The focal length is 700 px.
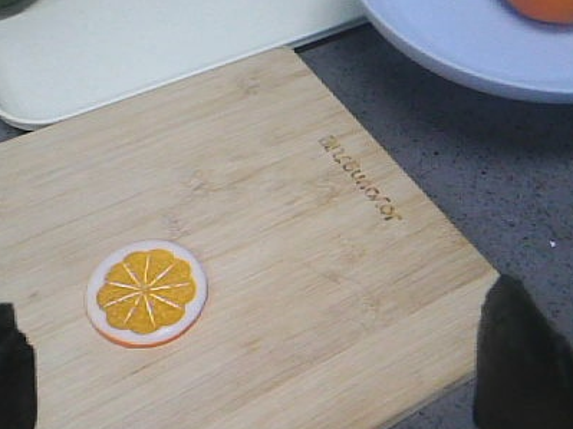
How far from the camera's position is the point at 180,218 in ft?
1.202

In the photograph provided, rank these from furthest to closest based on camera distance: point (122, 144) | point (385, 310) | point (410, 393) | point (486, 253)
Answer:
point (122, 144), point (486, 253), point (385, 310), point (410, 393)

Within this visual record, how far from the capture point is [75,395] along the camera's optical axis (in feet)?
0.997

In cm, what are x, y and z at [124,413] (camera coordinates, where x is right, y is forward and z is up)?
(-6.9, 30.0, -8.5)

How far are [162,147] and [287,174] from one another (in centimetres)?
7.3

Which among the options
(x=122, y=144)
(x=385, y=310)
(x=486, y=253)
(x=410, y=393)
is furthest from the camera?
(x=122, y=144)

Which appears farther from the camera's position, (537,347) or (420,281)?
(420,281)

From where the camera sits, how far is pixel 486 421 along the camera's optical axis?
0.106 meters

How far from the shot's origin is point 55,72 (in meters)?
0.451

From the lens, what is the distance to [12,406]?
9.5 cm

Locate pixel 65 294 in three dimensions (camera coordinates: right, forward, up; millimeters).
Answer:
(-105, 335, -38)

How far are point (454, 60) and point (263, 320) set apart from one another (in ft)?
0.618

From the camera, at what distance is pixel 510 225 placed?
38.5 cm

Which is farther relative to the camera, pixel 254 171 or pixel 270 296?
pixel 254 171

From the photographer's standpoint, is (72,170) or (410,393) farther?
(72,170)

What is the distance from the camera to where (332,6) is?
1.656ft

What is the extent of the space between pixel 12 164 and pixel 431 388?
0.248 m

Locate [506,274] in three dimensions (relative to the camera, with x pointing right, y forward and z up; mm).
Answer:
(113, 365, -31)

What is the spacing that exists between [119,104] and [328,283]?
17.2 centimetres

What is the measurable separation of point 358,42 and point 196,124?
13.9 cm

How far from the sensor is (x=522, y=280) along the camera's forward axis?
36.1 cm

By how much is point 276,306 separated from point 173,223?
0.073m

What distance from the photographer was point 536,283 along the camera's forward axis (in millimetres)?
362
